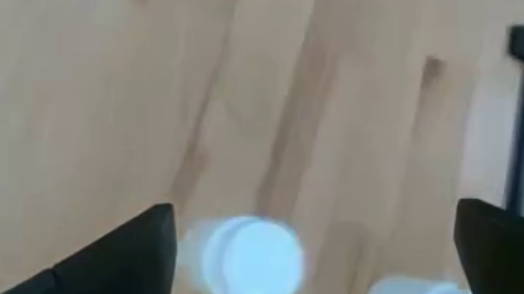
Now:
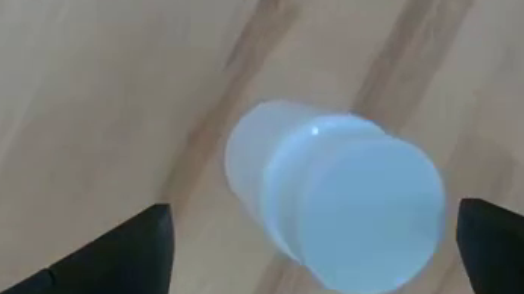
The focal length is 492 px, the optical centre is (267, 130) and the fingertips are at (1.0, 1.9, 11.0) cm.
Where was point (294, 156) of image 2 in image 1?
[219, 239]
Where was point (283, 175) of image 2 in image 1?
[216, 252]
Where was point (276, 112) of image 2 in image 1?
[204, 225]
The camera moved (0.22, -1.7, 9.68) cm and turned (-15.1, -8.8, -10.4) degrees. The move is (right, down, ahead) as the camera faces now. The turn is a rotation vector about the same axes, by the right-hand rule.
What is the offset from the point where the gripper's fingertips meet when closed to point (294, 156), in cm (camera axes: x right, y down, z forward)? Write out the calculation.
Same point in image 1: (219, 239)
Lens distortion: small
Corrected for the turn = (219, 239) rotated by (15.1, 8.8, 10.4) degrees = (288, 104)
Shift in y = 104 − 156 = -52 px
Pixels from centre = 104 − 130 = -26 px
Depth = (focal length × move down − pixels from centre × move ahead) ÷ shift = (492 × (-1.7) − (-26) × 9.68) ÷ (-52) = (-836.4 − (-251.68)) ÷ (-52) = -584.72 ÷ (-52) = 11.2 cm
Right of the camera = (x − centre x) × depth ÷ focal length = (294 − 267) × 11.2 ÷ 492 = 0.6 cm
Down from the camera = (y − centre y) × depth ÷ focal length = (156 − 130) × 11.2 ÷ 492 = 0.6 cm
From the fingertips = (right, down, depth) − fingertips = (0.6, 0.6, 11.2) − (1.0, 1.9, 11.0) = (-0.4, -1.3, 0.2) cm
Between the fingers? maybe
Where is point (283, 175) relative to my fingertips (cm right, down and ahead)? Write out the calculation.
Same point in image 1: (216, 252)
Lens distortion: small
Corrected for the turn = (216, 252) rotated by (15.1, 8.8, 10.4) degrees = (283, 116)
Shift in y = 116 − 175 = -59 px
Pixels from centre = 116 − 130 = -14 px
Depth = (focal length × move down − pixels from centre × move ahead) ÷ shift = (492 × (-1.7) − (-14) × 9.68) ÷ (-59) = (-836.4 − (-135.52)) ÷ (-59) = -700.88 ÷ (-59) = 11.9 cm
Right of the camera = (x − centre x) × depth ÷ focal length = (283 − 267) × 11.9 ÷ 492 = 0.4 cm
Down from the camera = (y − centre y) × depth ÷ focal length = (175 − 130) × 11.9 ÷ 492 = 1.1 cm
From the fingertips = (right, down, depth) − fingertips = (0.4, 1.1, 11.9) − (1.0, 1.9, 11.0) = (-0.6, -0.8, 0.9) cm
Between the fingers? maybe
